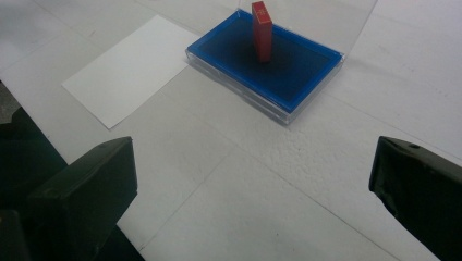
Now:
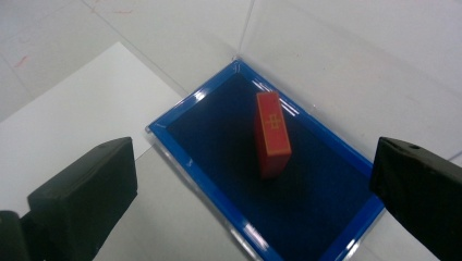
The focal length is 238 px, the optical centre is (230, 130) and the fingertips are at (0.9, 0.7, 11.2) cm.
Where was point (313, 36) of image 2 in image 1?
out of view
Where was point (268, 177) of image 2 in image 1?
[264, 61]
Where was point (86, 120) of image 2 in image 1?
[142, 57]
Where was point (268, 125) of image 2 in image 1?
[258, 14]
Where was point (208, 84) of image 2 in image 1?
[221, 25]
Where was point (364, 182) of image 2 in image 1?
[321, 56]
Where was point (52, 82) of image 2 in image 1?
[115, 41]
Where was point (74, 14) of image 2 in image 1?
[123, 4]
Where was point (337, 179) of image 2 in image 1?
[305, 58]
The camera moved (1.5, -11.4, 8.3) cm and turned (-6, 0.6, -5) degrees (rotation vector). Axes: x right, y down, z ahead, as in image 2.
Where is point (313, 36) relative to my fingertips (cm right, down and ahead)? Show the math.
Same point in image 1: out of view, so can't triangulate
Depth by eye ≈ 20.4 cm
Right of the camera = (x − centre x) × depth / focal length = (313 − 230) × 20.4 / 238 = 7.1 cm
Down from the camera = (y − centre y) × depth / focal length = (36 − 130) × 20.4 / 238 = -8.1 cm
From the fingertips = (right, down, depth) − fingertips = (7.1, -8.1, 20.4) − (0.9, 0.7, 11.2) = (6.2, -8.8, 9.2) cm
If I closed now, would that point be between the fingertips? no
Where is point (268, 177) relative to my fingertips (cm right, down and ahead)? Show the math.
Same point in image 1: (264, 61)
Lens distortion: small
Without the rotation = (264, 61) rotated by (6, -0.6, 5) degrees = (270, 36)
Shift in y = 36 − 177 = -141 px
Pixels from centre = 36 − 130 = -94 px
Depth = (focal length × move down − pixels from centre × move ahead) / shift = (238 × (-11.4) − (-94) × 8.3) / (-141) = (-2713.2 − (-780.2)) / (-141) = -1933 / (-141) = 13.7 cm
Right of the camera = (x − centre x) × depth / focal length = (268 − 230) × 13.7 / 238 = 2.2 cm
Down from the camera = (y − centre y) × depth / focal length = (177 − 130) × 13.7 / 238 = 2.7 cm
From the fingertips = (right, down, depth) − fingertips = (2.2, 2.7, 13.7) − (0.9, 0.7, 11.2) = (1.3, 2.0, 2.5) cm
If I closed now, would that point be between the fingertips? no
